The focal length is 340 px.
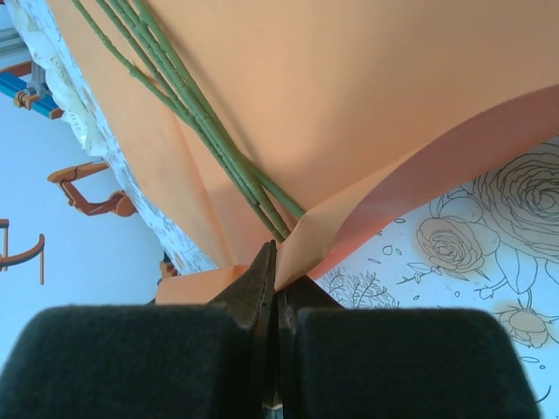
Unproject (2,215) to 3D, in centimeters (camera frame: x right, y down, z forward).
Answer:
(-55.3, 1.4, 67.4)

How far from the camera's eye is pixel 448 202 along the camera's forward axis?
0.124 meters

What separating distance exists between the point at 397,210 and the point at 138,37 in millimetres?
206

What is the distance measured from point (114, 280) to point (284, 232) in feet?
2.107

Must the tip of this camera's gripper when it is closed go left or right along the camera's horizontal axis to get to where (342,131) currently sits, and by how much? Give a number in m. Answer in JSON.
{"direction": "right", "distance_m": 0.028}

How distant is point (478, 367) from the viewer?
3.1 cm

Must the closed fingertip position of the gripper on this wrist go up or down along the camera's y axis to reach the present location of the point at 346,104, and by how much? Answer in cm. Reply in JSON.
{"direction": "up", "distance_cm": 6.0}

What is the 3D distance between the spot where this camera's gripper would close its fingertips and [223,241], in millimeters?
218

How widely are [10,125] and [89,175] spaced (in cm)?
17.5

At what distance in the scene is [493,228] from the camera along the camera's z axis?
0.380 feet

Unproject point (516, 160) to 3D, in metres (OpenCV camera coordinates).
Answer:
(0.068, -0.014, 0.099)

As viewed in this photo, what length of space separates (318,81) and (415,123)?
4.5 cm

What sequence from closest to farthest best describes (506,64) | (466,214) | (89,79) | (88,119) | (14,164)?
1. (506,64)
2. (466,214)
3. (89,79)
4. (88,119)
5. (14,164)

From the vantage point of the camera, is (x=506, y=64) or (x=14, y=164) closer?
(x=506, y=64)

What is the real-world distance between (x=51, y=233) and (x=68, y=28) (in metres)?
0.480

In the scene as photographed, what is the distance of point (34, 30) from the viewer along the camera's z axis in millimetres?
530

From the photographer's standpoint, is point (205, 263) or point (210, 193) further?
point (205, 263)

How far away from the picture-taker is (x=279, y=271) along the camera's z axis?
109 millimetres

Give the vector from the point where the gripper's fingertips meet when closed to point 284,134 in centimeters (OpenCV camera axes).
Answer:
(0.3, -5.7, 2.9)

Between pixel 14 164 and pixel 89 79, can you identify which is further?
pixel 14 164

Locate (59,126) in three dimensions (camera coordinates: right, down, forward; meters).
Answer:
(-0.483, -0.179, 0.741)

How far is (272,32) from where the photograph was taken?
0.145m

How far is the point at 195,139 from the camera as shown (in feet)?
0.862

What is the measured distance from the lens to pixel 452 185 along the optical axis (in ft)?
0.387

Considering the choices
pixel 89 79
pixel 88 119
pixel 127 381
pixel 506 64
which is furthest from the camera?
pixel 88 119

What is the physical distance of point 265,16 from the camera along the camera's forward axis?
0.469 feet

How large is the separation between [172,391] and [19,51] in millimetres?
943
